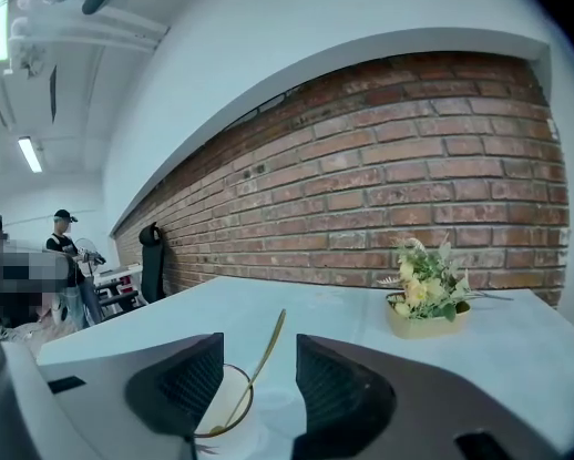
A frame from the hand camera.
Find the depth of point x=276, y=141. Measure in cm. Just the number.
58.2

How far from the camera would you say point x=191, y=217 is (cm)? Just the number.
88.5

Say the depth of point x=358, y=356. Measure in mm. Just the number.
63

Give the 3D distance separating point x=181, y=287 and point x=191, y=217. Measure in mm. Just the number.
589

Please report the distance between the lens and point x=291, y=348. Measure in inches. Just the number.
10.3

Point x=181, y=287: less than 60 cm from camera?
no

